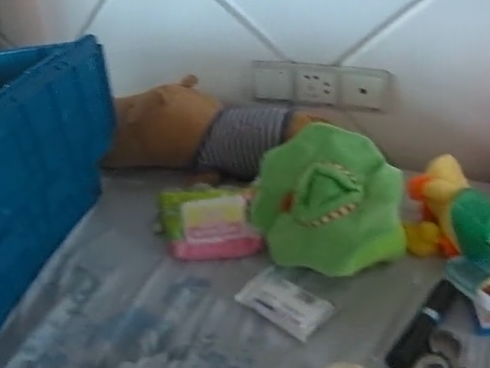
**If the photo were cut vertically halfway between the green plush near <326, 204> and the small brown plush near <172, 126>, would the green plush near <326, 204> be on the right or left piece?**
Right.

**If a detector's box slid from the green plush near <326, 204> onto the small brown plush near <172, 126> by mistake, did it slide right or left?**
Left.

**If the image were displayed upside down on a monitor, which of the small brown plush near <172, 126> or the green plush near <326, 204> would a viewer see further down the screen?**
The small brown plush.

